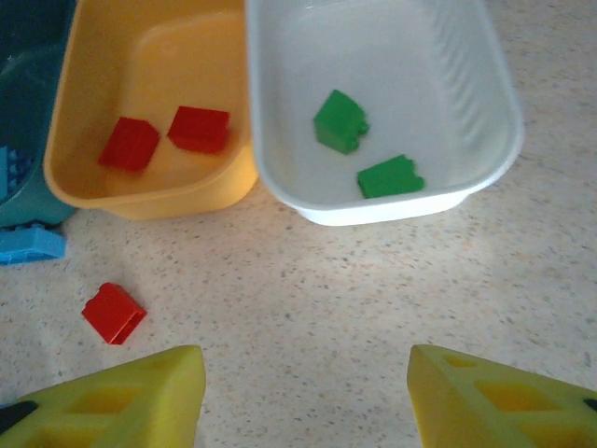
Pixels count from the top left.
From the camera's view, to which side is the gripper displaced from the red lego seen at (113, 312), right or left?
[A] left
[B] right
[B]
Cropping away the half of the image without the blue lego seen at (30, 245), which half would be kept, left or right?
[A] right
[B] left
[B]
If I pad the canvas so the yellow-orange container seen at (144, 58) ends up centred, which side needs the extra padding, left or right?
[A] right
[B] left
[B]
